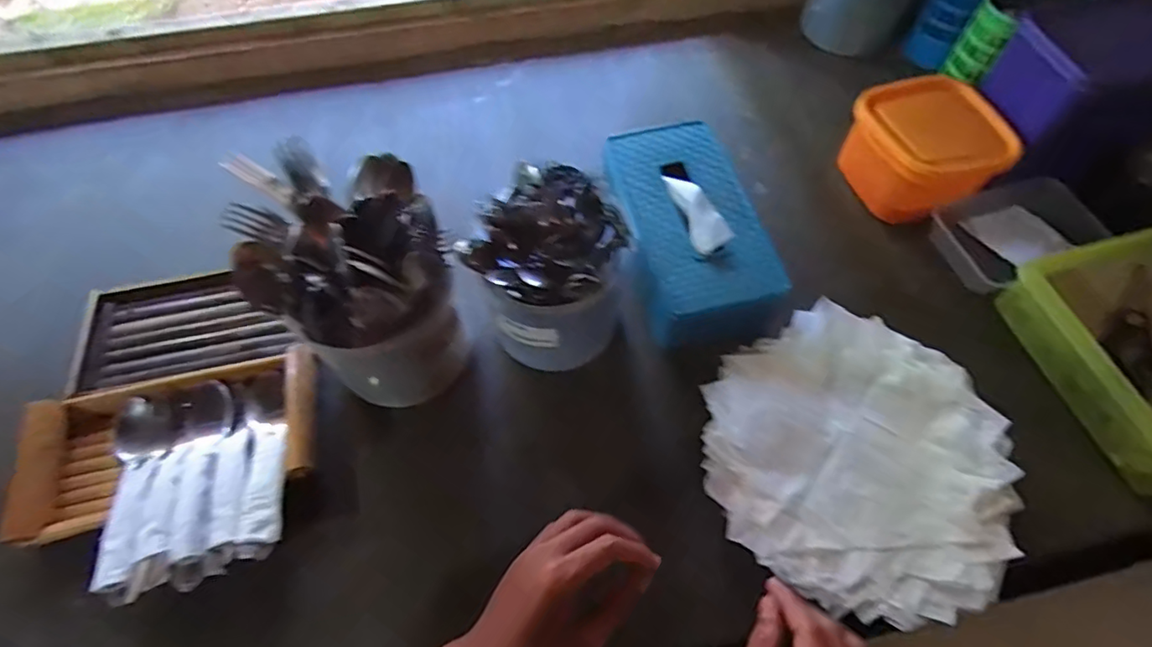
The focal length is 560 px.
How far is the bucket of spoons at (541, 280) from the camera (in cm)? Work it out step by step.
Opposite edges: (546, 162), (546, 371)
Real size ≈ 19.2 cm
Apparent size = 371 − 162 = 209 px
Depth = focal length × real size / apparent size = 560 × 19.2 / 209 = 51.4 cm
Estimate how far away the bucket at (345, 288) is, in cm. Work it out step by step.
Opposite edges: (380, 153), (378, 406)
Real size ≈ 22.9 cm
Apparent size = √((380 − 378)² + (406 − 153)²) = 253 px
Depth = focal length × real size / apparent size = 560 × 22.9 / 253 = 50.7 cm
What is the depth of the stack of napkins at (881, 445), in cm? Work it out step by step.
Opposite edges: (834, 302), (834, 617)
Real size ≈ 27.1 cm
Apparent size = 617 − 302 = 315 px
Depth = focal length × real size / apparent size = 560 × 27.1 / 315 = 48.2 cm
